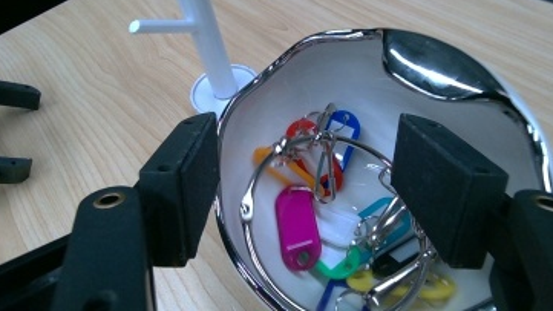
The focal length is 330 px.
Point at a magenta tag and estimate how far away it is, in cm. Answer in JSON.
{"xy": [294, 209], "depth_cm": 18.0}
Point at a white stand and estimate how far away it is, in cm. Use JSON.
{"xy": [224, 78], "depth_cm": 24.9}
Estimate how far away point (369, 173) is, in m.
0.187
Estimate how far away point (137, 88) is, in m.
0.307
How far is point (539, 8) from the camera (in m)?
0.296
